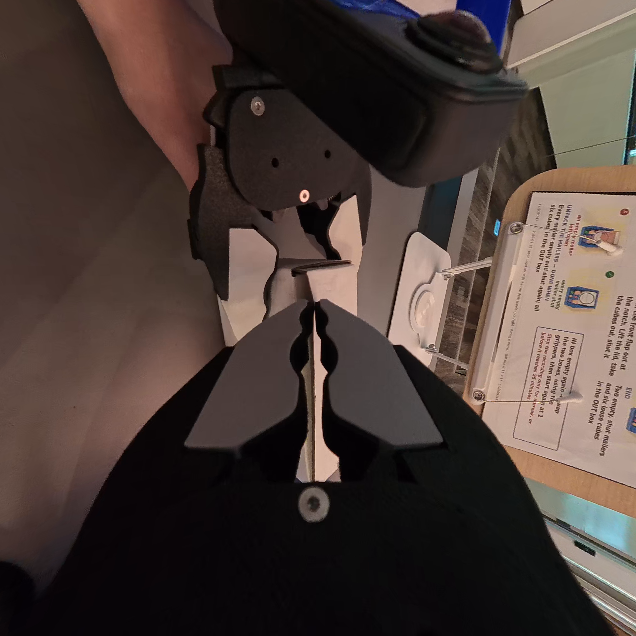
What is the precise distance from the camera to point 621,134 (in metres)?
3.260

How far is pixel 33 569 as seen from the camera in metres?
0.175

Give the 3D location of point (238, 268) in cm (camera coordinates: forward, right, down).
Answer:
(14.0, -4.2, -2.6)

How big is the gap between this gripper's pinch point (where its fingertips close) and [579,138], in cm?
519.1

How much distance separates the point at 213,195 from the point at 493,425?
0.355 metres

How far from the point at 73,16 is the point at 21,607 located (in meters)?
0.350

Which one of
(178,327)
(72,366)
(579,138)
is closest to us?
(72,366)

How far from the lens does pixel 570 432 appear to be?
0.279 m

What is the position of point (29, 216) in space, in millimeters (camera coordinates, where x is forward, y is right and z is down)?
(150, -163, -57)

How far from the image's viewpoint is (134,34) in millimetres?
117

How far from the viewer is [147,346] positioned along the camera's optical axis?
19.9 cm

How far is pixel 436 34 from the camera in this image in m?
0.060

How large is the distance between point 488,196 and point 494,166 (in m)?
0.282

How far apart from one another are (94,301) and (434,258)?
0.464 meters

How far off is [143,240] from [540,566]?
0.235 meters

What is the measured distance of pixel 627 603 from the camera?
275.6 cm

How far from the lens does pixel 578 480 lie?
0.904 ft

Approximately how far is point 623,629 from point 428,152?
3.287 m

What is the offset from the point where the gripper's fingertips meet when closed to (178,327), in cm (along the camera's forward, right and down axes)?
(6.6, -10.9, 1.4)

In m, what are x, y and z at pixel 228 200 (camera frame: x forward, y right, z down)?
(0.120, -0.040, -0.053)

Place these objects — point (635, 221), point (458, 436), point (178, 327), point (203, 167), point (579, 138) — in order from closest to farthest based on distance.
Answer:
point (458, 436) < point (203, 167) < point (178, 327) < point (635, 221) < point (579, 138)

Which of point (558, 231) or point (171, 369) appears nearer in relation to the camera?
point (171, 369)

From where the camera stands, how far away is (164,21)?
11.6cm

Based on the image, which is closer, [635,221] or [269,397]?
[269,397]

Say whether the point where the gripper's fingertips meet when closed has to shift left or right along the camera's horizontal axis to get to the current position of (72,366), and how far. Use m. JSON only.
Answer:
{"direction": "left", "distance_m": 0.157}

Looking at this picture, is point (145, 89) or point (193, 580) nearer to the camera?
point (193, 580)

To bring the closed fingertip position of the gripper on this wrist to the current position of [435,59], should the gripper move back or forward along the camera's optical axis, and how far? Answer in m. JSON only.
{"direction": "back", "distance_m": 0.085}
